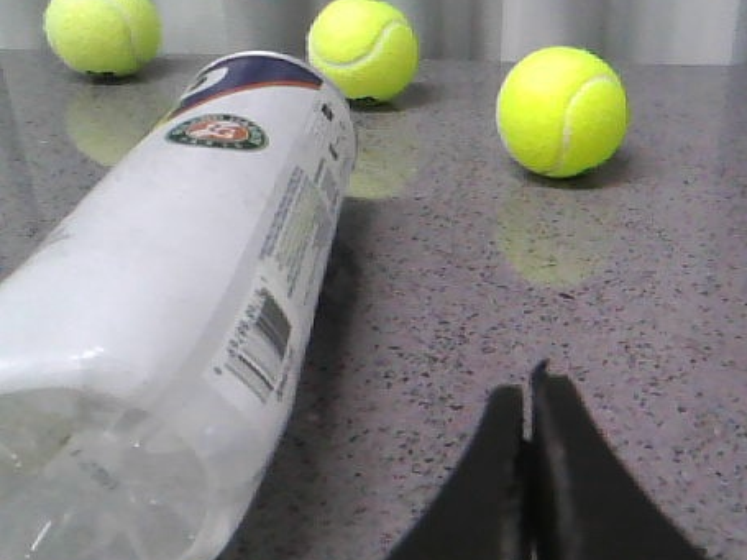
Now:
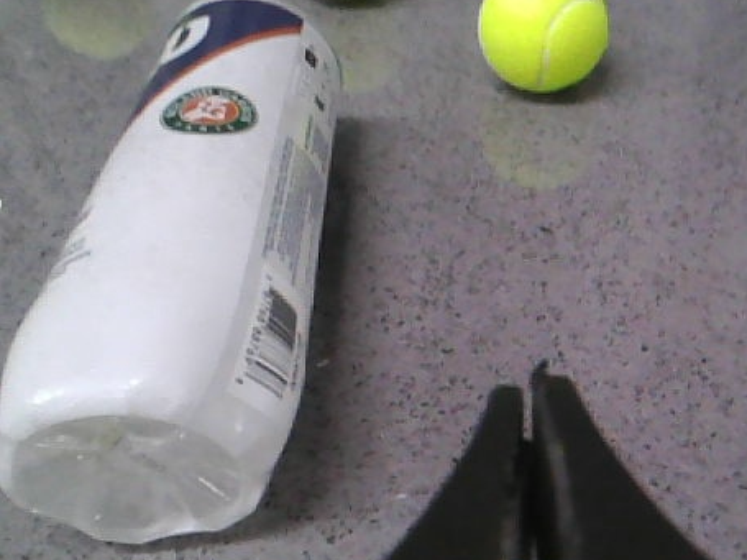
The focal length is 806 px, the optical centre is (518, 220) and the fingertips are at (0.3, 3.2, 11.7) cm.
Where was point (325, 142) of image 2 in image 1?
[336, 189]
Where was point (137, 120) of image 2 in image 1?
[142, 140]
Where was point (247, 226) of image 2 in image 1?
[244, 227]
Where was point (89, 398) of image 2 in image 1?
[42, 365]
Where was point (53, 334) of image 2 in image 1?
[13, 305]
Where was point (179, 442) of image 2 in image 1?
[139, 438]
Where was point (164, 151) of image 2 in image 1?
[165, 158]
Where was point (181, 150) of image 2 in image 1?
[183, 157]
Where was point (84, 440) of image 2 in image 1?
[27, 431]
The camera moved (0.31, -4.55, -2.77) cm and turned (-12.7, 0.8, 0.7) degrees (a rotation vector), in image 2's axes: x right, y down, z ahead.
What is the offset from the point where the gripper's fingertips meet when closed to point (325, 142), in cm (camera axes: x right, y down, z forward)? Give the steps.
Match in image 1: (336, 189)
Lens distortion: small
Without the rotation = (336, 189) rotated by (12.7, -0.8, -0.7) degrees = (316, 8)
Parallax in y = 8 − 142 = -134 px
Pixels from centre = 8 − 220 = -212 px
Depth = (focal length × move down − pixels from centre × move ahead) / parallax = (806 × (-4.55) − (-212) × (-2.77)) / (-134) = (-3667.3 − 587.24) / (-134) = -4254.54 / (-134) = 31.8 cm
Right of the camera = (x − centre x) × depth / focal length = (325 − 518) × 31.8 / 806 = -7.6 cm
Down from the camera = (y − centre y) × depth / focal length = (142 − 220) × 31.8 / 806 = -3.1 cm
From the fingertips = (right, down, depth) − fingertips = (-7.6, -3.1, 31.8) − (0.3, 3.2, 11.7) = (-7.9, -6.3, 20.1) cm
Between the fingers? no
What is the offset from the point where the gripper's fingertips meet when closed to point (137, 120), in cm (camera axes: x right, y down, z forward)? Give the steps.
Match in image 1: (142, 140)
Lens distortion: small
Without the rotation = (142, 140) rotated by (12.7, -0.8, -0.7) degrees = (108, -44)
Parallax in y = -44 − 120 = -164 px
Pixels from centre = -44 − 220 = -264 px
Depth = (focal length × move down − pixels from centre × move ahead) / parallax = (806 × (-4.55) − (-264) × (-2.77)) / (-164) = (-3667.3 − 731.28) / (-164) = -4398.58 / (-164) = 26.8 cm
Right of the camera ≈ -12.5 cm
Down from the camera ≈ -3.3 cm
From the fingertips = (right, down, depth) − fingertips = (-12.5, -3.3, 26.8) − (0.3, 3.2, 11.7) = (-12.8, -6.5, 15.1) cm
Between the fingers? no
